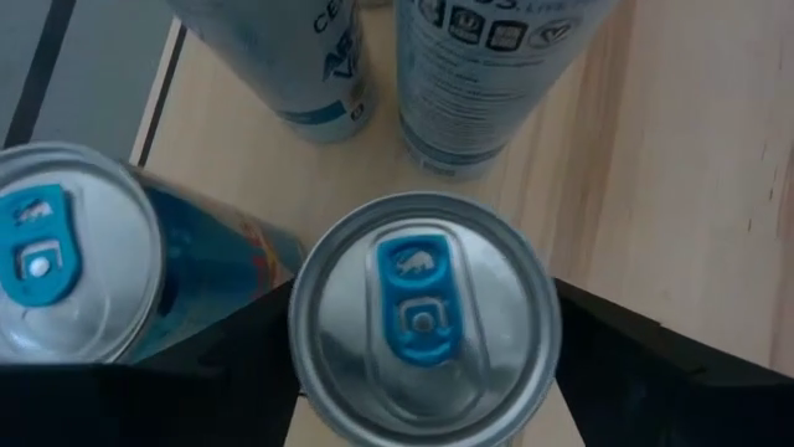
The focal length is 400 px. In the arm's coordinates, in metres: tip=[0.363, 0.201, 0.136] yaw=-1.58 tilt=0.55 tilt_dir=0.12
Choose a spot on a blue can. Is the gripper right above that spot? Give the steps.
Blue can: pixel (423, 316)
Where the gripper would land: (436, 297)
Gap right in the picture ≈ -0.002 m
Gap up in the picture ≈ -0.005 m
Picture right, in the arm's axes = (cos(yaw), sin(yaw)) = (cos(-1.58), sin(-1.58)) = (-0.009, -1.000)
Picture up, in the arm's axes = (-sin(yaw), cos(yaw)) = (1.000, -0.009)
Move = gap right * picture right + gap up * picture up = -0.002 * (-0.009, -1.000) + (-0.005) * (1.000, -0.009) = (-0.005, 0.002) m
Target = tip + move = (0.363, 0.201) + (-0.005, 0.002) = (0.358, 0.203) m
Distance to move = sqrt((-0.005)^2 + 0.002^2) = 0.005 m
Lined up (within 0.02 m)? 0.005 < 0.02, so yes
